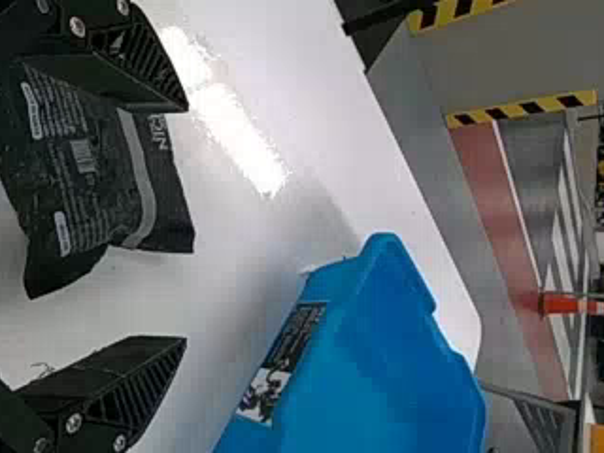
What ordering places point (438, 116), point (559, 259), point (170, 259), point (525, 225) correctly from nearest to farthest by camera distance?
1. point (170, 259)
2. point (438, 116)
3. point (525, 225)
4. point (559, 259)

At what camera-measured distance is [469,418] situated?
0.443 meters

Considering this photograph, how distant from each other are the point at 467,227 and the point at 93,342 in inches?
115.05

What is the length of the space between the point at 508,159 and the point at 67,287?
160.04 inches

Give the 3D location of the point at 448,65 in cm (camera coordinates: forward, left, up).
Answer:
(220.6, -81.5, 90.2)

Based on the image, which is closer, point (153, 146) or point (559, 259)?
point (153, 146)

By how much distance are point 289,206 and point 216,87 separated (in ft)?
0.352

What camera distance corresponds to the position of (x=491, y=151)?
327.3 centimetres

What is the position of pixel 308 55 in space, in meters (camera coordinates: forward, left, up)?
(0.362, -0.006, 0.152)

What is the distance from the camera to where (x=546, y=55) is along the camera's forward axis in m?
1.929

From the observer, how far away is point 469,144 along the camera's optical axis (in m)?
2.866

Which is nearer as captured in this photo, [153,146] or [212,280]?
[153,146]

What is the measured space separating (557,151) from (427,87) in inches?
172.81

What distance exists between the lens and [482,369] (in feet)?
10.097

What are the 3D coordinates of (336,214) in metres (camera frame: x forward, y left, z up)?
(0.387, -0.034, 0.012)

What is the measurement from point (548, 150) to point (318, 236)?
5825 millimetres

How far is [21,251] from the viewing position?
0.204 metres

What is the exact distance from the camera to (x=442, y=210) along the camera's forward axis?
8.272 ft

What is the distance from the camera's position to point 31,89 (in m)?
0.183

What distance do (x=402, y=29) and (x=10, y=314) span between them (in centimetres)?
229.7

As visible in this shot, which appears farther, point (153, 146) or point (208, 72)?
point (208, 72)

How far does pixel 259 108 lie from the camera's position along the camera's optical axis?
12.52 inches

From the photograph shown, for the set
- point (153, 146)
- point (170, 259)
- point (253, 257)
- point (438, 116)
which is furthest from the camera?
point (438, 116)
